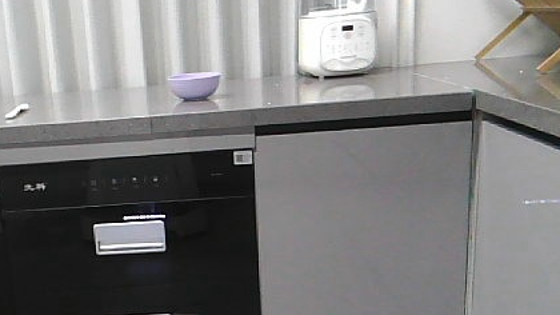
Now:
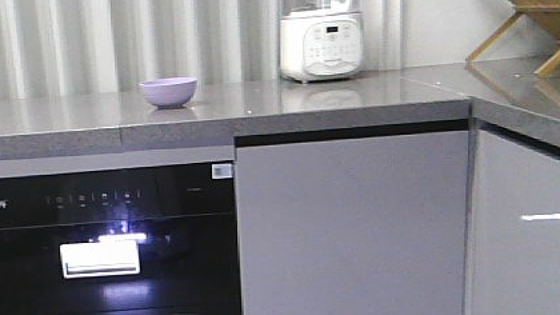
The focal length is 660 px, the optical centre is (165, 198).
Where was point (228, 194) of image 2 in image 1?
[248, 178]
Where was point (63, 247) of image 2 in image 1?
[96, 226]
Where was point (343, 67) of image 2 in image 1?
[358, 63]
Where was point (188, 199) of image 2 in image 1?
[211, 183]
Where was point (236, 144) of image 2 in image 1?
[256, 133]
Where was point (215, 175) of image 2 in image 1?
[236, 161]
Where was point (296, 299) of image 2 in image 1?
[310, 277]
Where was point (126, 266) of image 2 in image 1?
[153, 244]
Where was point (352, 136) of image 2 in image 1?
[364, 126]
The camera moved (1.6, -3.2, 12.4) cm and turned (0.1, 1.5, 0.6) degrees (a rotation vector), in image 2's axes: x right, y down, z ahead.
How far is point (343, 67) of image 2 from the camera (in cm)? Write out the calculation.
In image 1: (358, 63)
Lens distortion: small
Corrected for the turn = (358, 63) rotated by (-0.1, -1.5, -0.6) degrees = (338, 63)
Shift in x = 338 − 343 = -5 px, too small to triangulate
Depth ≈ 167.3 cm
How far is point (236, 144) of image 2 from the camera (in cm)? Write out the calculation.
In image 1: (256, 133)
Lens distortion: small
Corrected for the turn = (256, 133) rotated by (-0.1, -1.5, -0.6) degrees = (238, 134)
Shift in y = 134 − 144 = -10 px
Pixels from centre = 134 − 198 = -64 px
Depth = (focal length × move down − pixels from centre × move ahead) / shift = (660 × (-3.2) − (-64) × 12.4) / (-10) = (-2112 − (-793.6)) / (-10) = -1318.4 / (-10) = 131.8 cm
